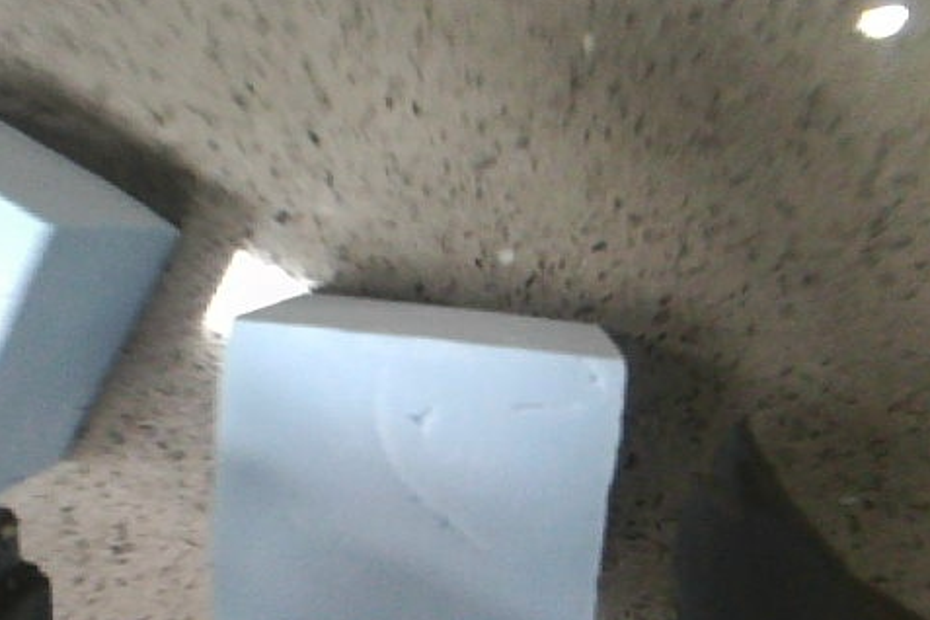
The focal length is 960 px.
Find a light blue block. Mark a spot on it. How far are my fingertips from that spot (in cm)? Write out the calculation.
Where the fingertips would meet: pixel (357, 572), depth ≈ 11.7 cm
Light blue block: pixel (420, 453), depth ≈ 14.2 cm
Ahead = object depth − fingertip depth = 14.2 − 11.7 = 2.5 cm
Right of the fingertips ≈ 1.0 cm
Down from the fingertips ≈ -1.1 cm
Distance = √(ahead² + right² + down²) = √(2.5² + 1.0² + (-1.1)²) = 2.9 cm
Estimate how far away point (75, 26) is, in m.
0.205
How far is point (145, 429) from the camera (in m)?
0.211
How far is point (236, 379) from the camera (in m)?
0.146
